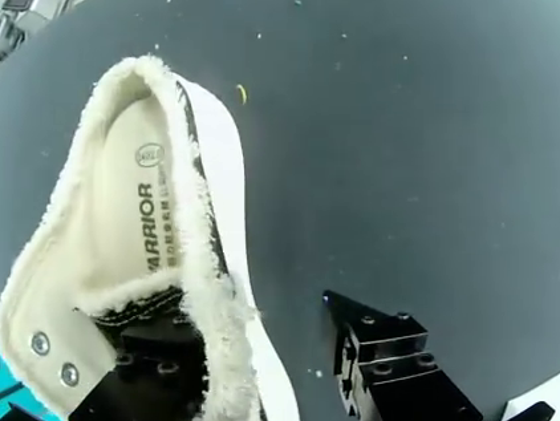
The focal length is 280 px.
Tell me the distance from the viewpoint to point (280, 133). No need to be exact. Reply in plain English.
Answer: 6 inches from the camera.
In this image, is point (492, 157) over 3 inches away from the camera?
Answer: yes
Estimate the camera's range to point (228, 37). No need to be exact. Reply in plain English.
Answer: About 6 inches from the camera.
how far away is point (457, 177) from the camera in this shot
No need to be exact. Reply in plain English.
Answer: Estimated at 5 inches.
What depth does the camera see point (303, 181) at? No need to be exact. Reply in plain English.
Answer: It's 5 inches away.
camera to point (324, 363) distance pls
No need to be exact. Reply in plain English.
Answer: It's 6 inches away.
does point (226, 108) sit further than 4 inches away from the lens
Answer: yes
